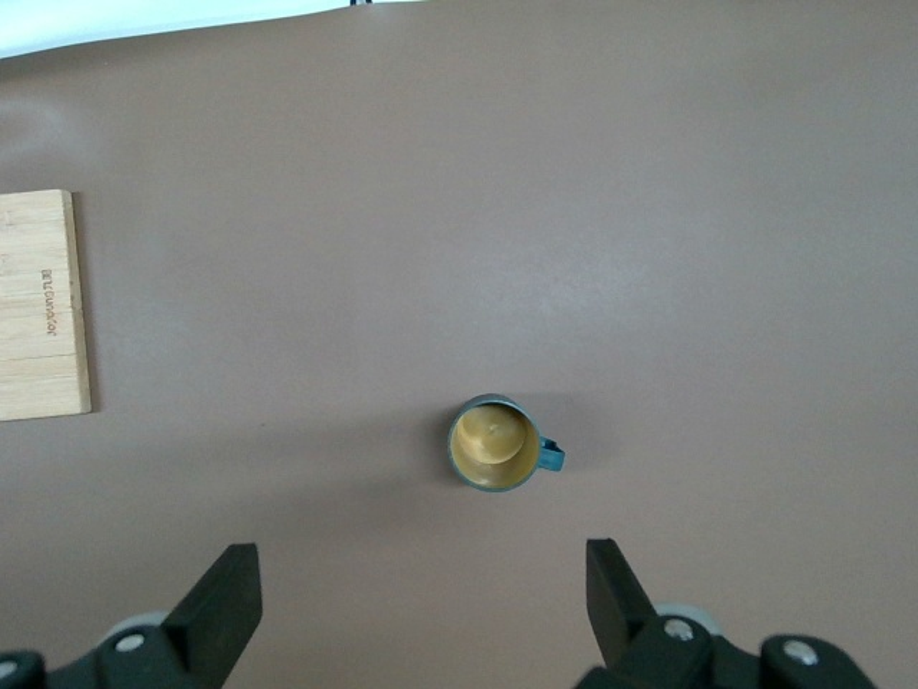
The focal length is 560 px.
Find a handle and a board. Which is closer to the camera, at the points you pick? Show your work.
Handle: pixel (552, 455), depth ≈ 49.9 cm
Board: pixel (43, 338), depth ≈ 57.7 cm
Comparison: 49.9 < 57.7
Closer: handle
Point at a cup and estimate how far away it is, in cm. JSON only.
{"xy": [495, 445], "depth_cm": 57.4}
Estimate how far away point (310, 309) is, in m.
0.58
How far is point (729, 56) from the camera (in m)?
0.57
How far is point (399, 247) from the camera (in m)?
0.58
